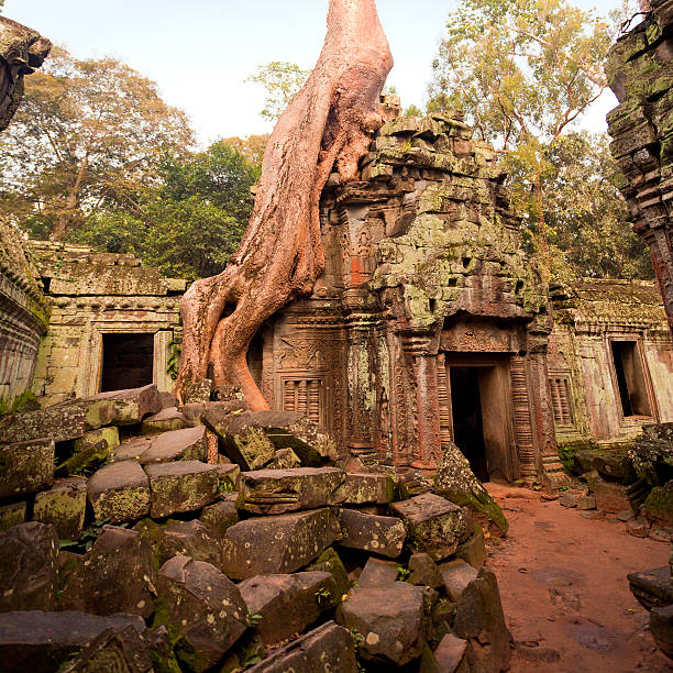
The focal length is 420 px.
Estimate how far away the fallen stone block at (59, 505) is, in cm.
229.3
